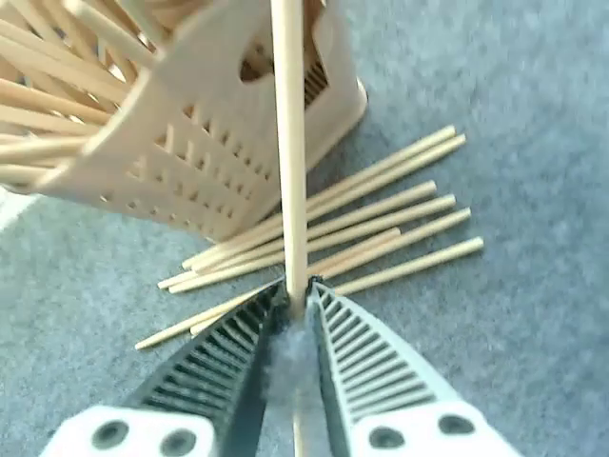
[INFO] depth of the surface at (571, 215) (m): 0.24
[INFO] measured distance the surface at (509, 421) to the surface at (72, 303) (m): 0.30
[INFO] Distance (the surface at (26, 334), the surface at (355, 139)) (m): 0.28
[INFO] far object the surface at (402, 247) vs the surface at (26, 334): surface at (26, 334)
